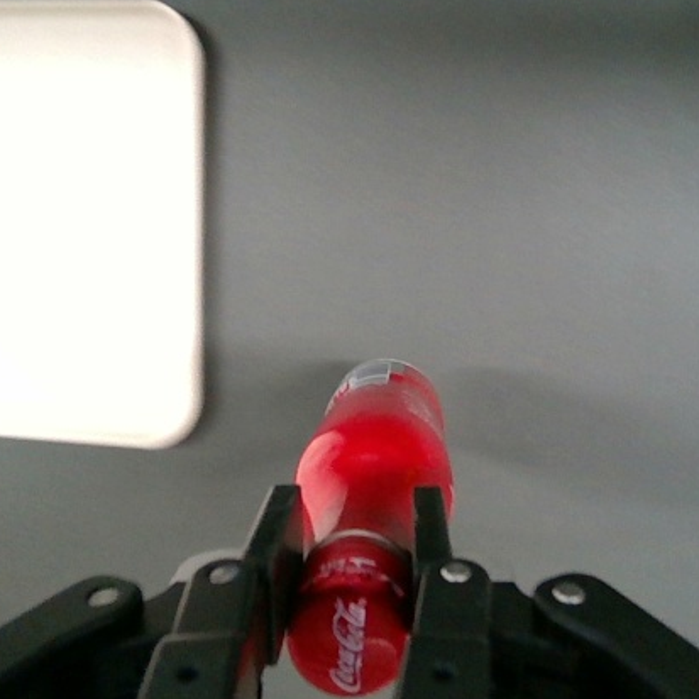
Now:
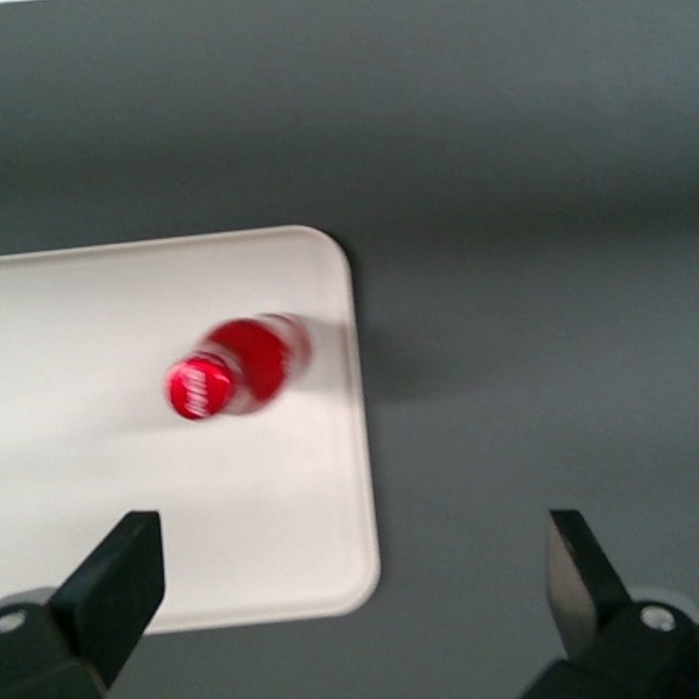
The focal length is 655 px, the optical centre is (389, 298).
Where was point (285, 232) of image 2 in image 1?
[135, 7]
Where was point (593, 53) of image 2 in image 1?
out of view
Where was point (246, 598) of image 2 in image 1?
[58, 416]
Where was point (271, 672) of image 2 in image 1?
[79, 499]
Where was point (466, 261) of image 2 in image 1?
[342, 68]
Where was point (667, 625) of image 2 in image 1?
on the gripper
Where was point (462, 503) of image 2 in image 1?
[302, 353]
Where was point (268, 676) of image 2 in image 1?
[75, 502]
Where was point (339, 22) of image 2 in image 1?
out of view
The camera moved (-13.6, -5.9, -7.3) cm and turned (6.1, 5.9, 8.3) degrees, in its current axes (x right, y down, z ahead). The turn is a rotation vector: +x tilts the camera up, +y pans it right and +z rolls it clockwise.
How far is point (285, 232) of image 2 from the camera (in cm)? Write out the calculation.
Match in image 1: (135, 7)
Lens distortion: small
Without the rotation = (135, 7) rotated by (-6.1, -5.9, -8.3) degrees = (30, 119)
Disparity in x = 30 - 285 = -255 px
Pixels from centre = 30 - 389 = -359 px
Depth = (focal length * move right - pixels from centre * move ahead) / disparity = (655 * (-13.6) - (-359) * (-7.3)) / (-255) = (-8908 - 2620.7) / (-255) = -11528.7 / (-255) = 45.2 cm
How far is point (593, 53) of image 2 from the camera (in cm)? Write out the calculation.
Match in image 1: out of view, so can't triangulate
Depth by eye: about 45.8 cm
